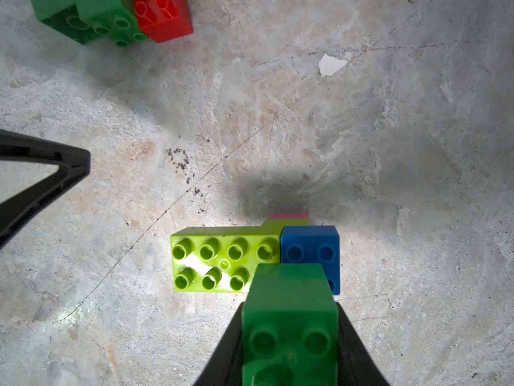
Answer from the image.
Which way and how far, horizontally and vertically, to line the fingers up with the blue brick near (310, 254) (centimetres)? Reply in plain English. Aiming the tool tip at the blue brick near (310, 254) without moving forward requires 1.3 centimeters to the right and 0.6 centimeters up.
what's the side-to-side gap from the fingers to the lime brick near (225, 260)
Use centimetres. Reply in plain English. I need to move sideways to line up with the lime brick near (225, 260), and the move is 3.6 centimeters to the left.
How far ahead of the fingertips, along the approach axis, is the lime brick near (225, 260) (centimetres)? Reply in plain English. Along where the gripper points, the separation between its tips and the lime brick near (225, 260) is 3.3 centimeters.
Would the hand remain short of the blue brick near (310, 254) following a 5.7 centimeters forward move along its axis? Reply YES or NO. NO.
